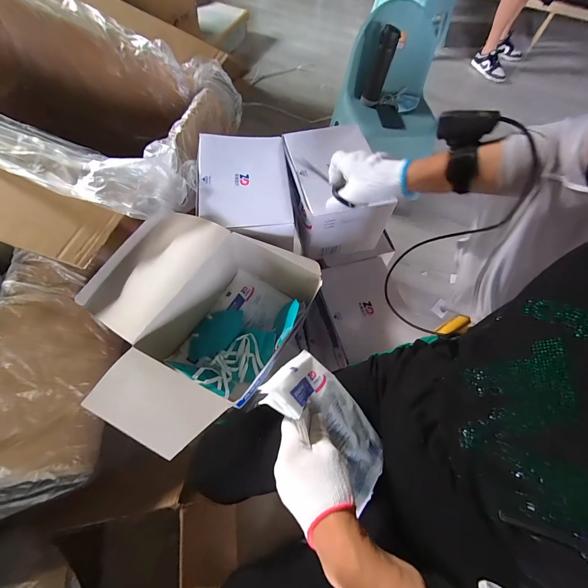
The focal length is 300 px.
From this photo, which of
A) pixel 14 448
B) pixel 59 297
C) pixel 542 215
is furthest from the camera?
pixel 59 297

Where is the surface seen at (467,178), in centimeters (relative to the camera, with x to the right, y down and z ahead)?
(24.3, -16.2, 41.6)

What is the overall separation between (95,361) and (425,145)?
4.003ft

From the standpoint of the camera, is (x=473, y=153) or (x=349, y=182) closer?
(x=473, y=153)

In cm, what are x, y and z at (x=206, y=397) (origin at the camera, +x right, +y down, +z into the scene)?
(-13.1, 15.5, 44.5)

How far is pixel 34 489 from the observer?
44.9cm

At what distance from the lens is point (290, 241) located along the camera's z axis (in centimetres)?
63.1

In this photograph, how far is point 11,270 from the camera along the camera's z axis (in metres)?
0.503

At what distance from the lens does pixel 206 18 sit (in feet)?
5.975

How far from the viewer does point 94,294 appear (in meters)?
0.582

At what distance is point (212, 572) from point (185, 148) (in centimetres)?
87.5

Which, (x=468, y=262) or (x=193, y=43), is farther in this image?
(x=193, y=43)

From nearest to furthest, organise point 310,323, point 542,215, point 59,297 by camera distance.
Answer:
point 542,215 → point 59,297 → point 310,323

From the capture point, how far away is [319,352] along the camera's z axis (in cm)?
83.4

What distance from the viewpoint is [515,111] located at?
6.623 ft

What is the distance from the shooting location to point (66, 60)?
81.4 cm

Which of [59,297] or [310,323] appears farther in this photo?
[310,323]

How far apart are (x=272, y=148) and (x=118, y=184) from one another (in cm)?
34.5

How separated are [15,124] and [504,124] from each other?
0.808m

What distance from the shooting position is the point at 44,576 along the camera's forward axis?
42.1 cm

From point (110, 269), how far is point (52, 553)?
46.6 cm

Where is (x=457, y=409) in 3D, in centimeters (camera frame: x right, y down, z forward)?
(17.7, 12.5, 32.1)

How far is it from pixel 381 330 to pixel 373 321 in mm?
26
